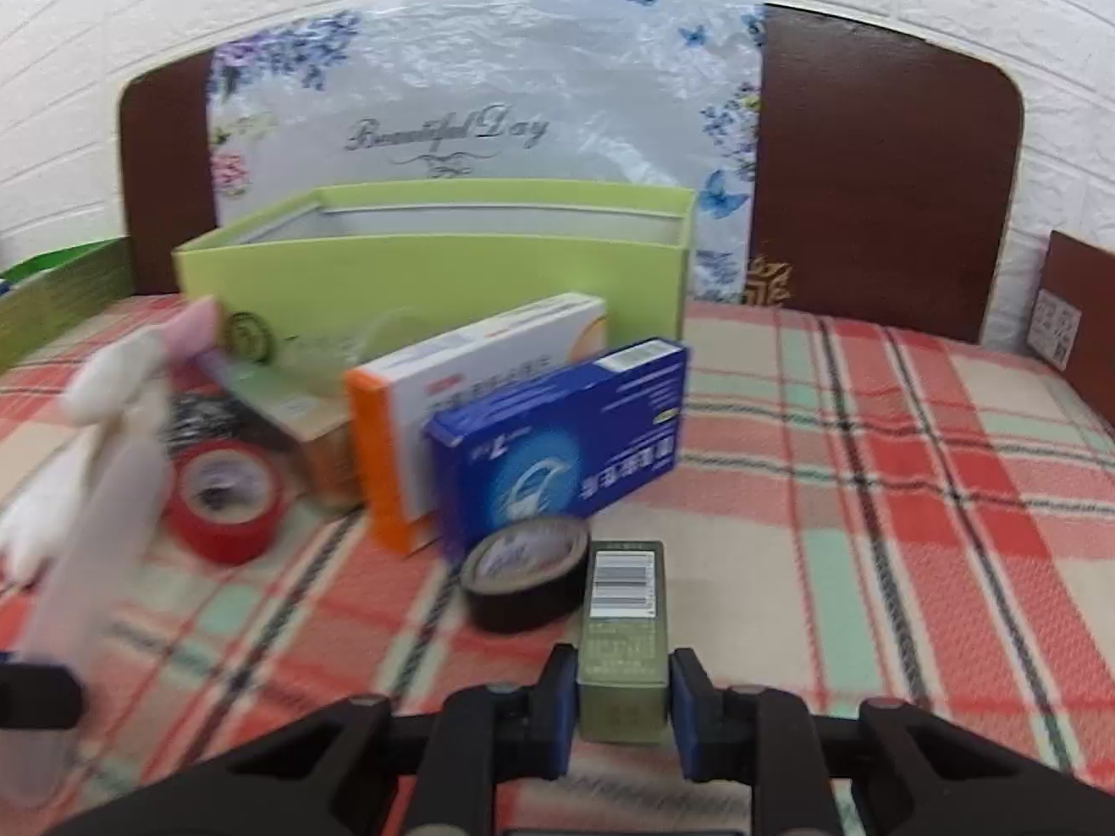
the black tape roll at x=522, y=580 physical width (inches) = 1.5
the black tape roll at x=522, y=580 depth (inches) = 7.1
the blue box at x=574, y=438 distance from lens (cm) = 21.3
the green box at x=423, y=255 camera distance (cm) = 25.3
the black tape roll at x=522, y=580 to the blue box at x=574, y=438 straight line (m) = 0.056
